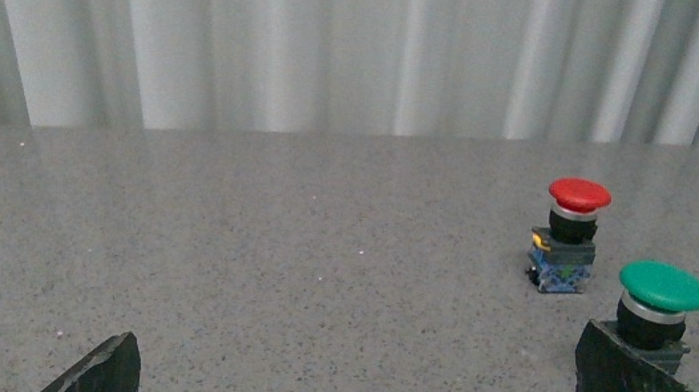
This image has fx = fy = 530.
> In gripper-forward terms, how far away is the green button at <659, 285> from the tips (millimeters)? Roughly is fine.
135
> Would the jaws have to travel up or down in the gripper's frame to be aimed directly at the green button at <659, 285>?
down
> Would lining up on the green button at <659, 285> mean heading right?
Yes
